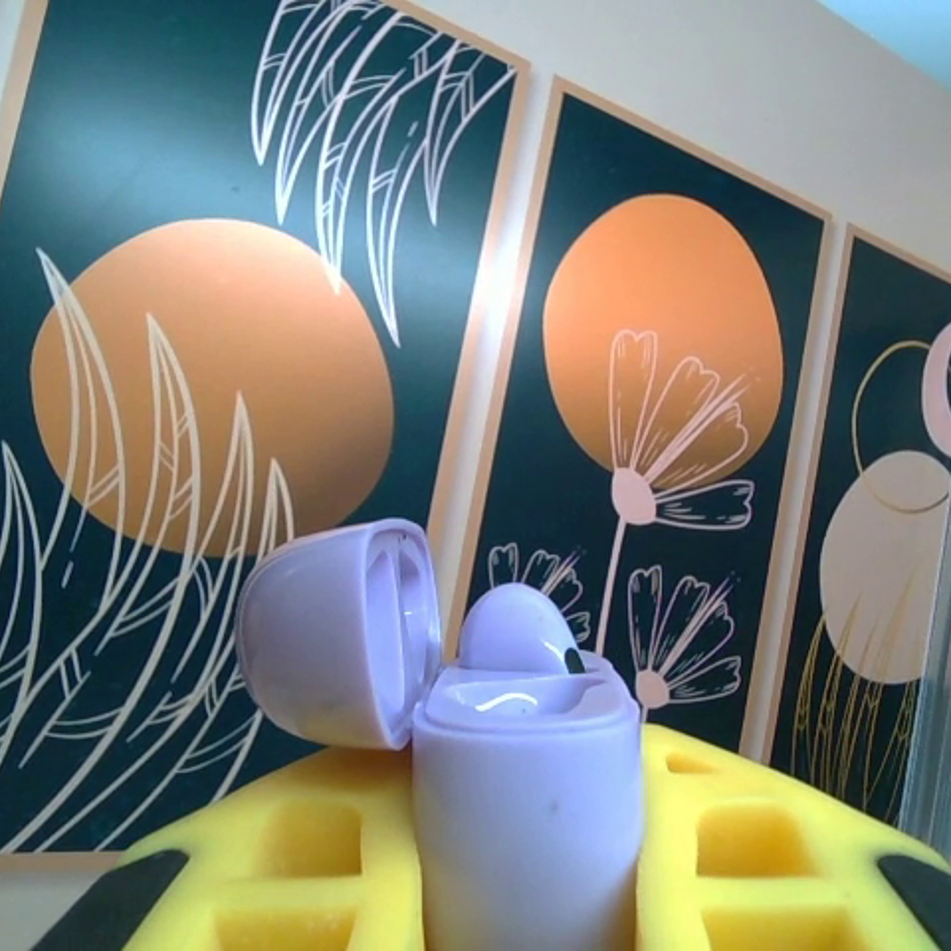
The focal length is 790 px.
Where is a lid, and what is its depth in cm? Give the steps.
Position in the image: (337, 629)
Edges: (338, 529), (338, 745)
Span in the image = 745 − 529 = 216 px
Physical span ≈ 2.0 cm
Depth = focal length × physical span / span in the image = 790 × 2.0 / 216 = 7.3 cm
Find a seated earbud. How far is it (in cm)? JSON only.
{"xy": [518, 633], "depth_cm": 8.0}
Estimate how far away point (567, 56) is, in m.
0.641
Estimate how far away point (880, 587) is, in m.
0.828
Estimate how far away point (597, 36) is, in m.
0.654
